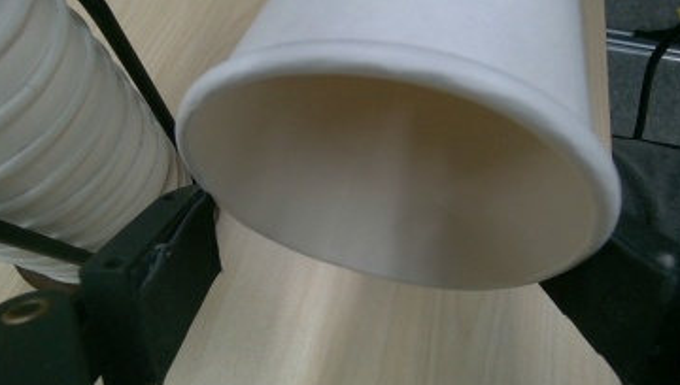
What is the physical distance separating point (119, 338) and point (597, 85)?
0.305m

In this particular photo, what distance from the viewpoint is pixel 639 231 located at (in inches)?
2.57

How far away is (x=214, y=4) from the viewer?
0.300 meters

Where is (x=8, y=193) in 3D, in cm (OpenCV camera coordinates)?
(-9.8, 0.0, 11.9)

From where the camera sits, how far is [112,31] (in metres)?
0.140

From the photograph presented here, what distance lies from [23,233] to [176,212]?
8.5cm

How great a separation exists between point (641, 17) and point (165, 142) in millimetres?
1452

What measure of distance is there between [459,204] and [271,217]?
4.6 centimetres

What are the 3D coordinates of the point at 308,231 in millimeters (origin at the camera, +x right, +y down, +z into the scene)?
(-8, 10, 102)

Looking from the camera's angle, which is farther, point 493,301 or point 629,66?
point 629,66

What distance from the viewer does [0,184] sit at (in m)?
0.115

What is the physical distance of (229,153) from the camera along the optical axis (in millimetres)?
87

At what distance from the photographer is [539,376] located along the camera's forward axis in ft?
0.629

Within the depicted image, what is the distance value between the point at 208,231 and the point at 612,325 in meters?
0.078

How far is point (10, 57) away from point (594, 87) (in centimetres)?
30.5

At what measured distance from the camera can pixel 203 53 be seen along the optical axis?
0.278 m

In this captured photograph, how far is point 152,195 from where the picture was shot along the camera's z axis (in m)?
0.178

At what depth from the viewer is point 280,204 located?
100 millimetres

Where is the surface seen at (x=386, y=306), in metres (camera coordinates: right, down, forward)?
(0.023, 0.056, 0.205)

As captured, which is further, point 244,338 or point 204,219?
point 244,338

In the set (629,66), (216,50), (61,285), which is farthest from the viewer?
(629,66)

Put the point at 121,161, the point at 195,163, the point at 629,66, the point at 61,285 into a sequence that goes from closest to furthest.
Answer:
the point at 195,163
the point at 121,161
the point at 61,285
the point at 629,66

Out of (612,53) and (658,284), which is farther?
(612,53)
